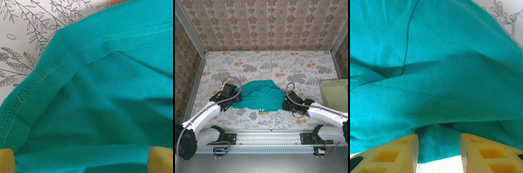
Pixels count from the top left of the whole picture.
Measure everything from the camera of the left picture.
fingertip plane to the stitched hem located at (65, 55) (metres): 0.08
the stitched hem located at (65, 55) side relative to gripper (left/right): left
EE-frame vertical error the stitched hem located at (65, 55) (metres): up 0.02
